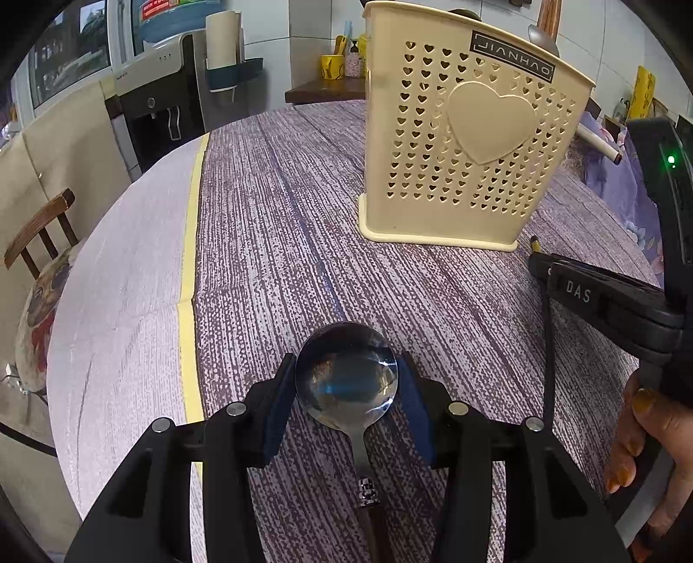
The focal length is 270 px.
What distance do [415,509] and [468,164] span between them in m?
0.183

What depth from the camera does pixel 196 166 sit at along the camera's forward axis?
26.0 centimetres

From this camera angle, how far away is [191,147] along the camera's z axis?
305 millimetres

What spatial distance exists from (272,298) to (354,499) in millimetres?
117

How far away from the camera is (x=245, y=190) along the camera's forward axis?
0.738ft

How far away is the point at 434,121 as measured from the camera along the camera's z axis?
4.41 inches

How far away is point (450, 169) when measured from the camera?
0.137 metres

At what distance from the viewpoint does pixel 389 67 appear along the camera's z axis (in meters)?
0.091

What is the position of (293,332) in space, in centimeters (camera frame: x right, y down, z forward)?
(-2.8, 2.2, 13.8)

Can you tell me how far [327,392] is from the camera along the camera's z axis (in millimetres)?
104

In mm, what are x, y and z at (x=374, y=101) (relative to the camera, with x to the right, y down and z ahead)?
(14, -96, 110)

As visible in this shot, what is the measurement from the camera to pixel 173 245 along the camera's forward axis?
17.8 centimetres

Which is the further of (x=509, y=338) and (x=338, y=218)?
(x=338, y=218)

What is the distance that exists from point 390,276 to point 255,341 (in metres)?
0.089

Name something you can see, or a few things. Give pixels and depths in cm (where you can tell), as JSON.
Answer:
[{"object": "steel spoon", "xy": [346, 376], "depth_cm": 10.5}, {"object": "wooden chair", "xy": [39, 229]}, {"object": "cream perforated utensil holder", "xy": [468, 143], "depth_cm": 12.0}, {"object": "yellow edge band", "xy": [190, 242]}]

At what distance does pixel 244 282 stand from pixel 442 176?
13.8 cm

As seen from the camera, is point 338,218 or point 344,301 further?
point 338,218
